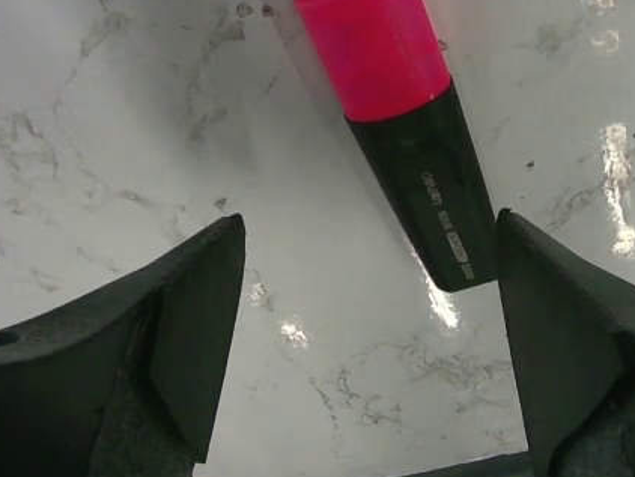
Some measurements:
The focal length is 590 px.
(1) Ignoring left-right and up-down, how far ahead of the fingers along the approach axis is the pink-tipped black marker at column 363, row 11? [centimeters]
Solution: approx. 2.0 centimeters
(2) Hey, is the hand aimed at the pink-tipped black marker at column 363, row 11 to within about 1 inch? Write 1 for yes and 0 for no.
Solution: 0
